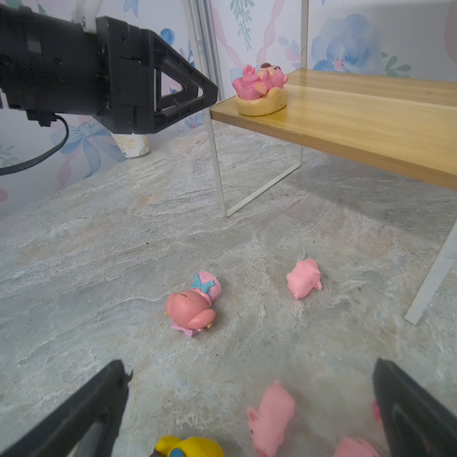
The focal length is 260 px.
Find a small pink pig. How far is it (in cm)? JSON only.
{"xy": [269, 421], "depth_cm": 19.3}
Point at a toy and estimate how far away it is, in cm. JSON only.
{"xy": [304, 278], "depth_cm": 28.7}
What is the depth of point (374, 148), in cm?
20.5
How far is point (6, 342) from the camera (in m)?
0.294
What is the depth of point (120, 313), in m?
0.309
